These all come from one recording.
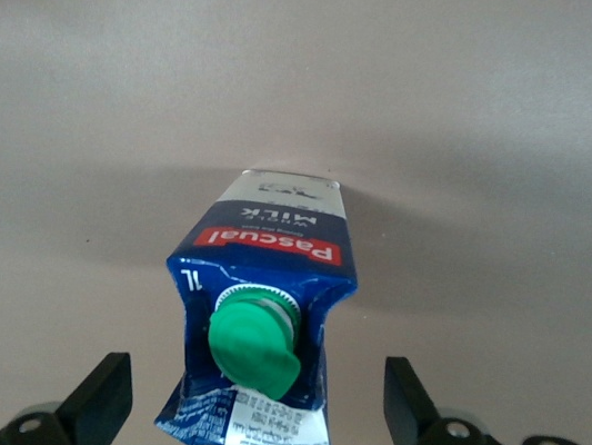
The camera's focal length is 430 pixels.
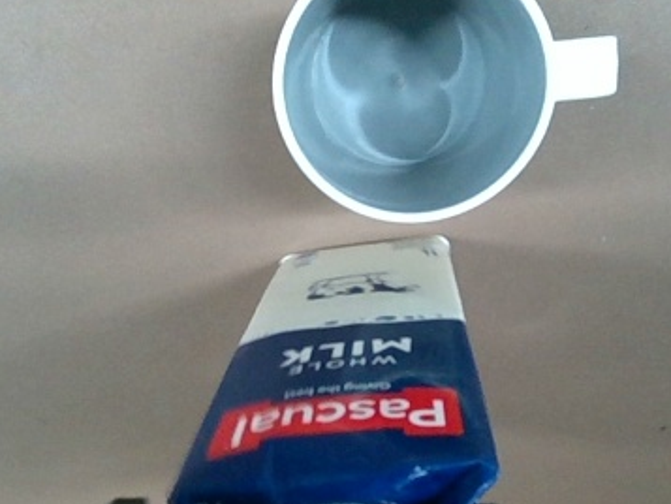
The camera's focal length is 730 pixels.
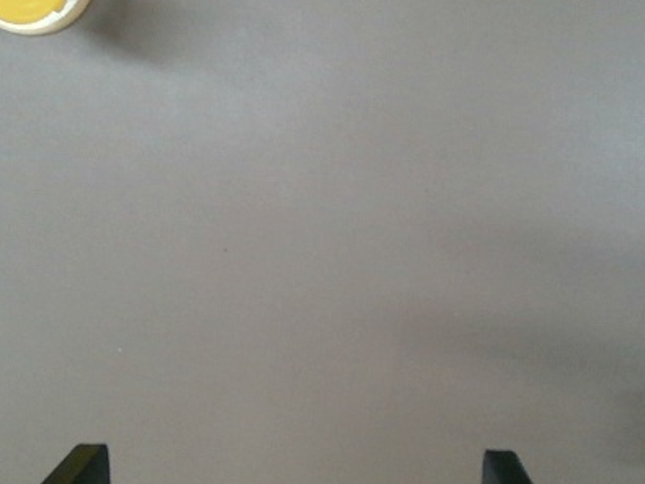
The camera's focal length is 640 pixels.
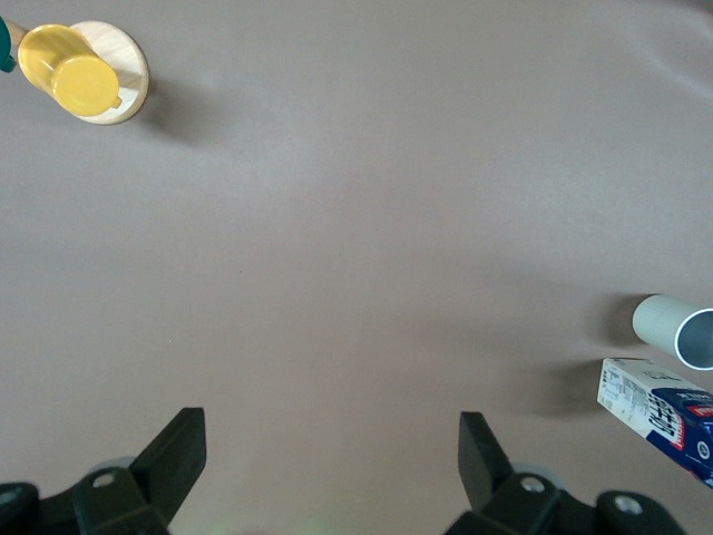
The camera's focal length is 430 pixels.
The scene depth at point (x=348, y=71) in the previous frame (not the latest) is 23.8 inches.
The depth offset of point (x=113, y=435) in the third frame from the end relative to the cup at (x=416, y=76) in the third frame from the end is 1.9 inches.
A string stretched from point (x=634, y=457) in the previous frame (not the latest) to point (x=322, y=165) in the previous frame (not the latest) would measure 17.4 inches.
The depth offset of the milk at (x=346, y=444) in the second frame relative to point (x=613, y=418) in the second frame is -7.9 inches.
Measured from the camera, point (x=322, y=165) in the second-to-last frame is 24.4 inches away.
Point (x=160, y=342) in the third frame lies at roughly 25.9 inches from the camera.
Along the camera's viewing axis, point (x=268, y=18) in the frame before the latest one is 23.6 inches out.
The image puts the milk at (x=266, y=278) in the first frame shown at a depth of 6.0 inches.
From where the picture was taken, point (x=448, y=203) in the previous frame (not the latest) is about 24.3 inches away.
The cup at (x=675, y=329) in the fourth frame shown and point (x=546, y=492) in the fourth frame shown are 22.5 inches apart.
